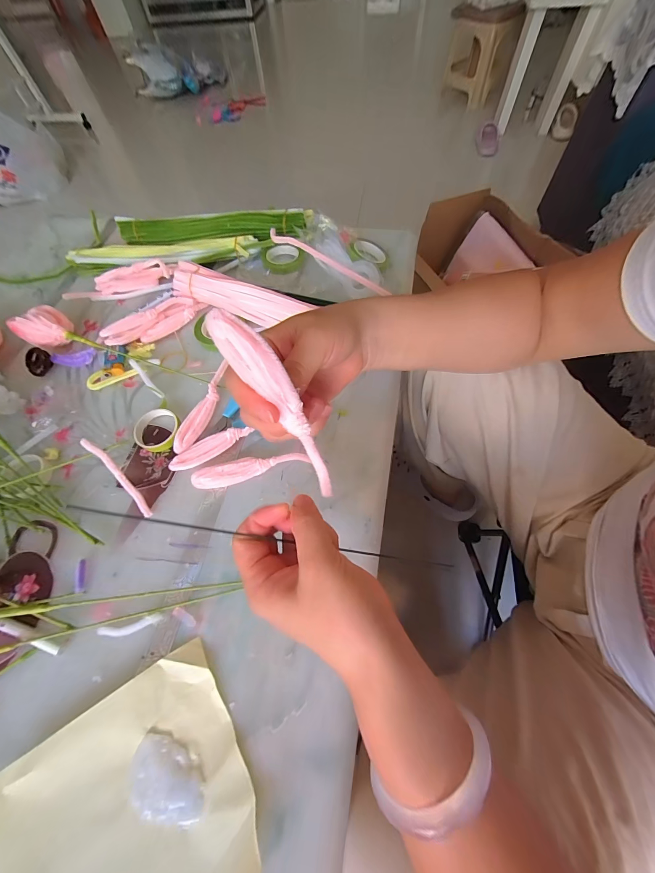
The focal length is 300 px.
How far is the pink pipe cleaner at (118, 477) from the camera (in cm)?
30.7
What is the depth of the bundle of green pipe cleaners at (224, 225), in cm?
46.4
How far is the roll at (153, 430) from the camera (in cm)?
34.7
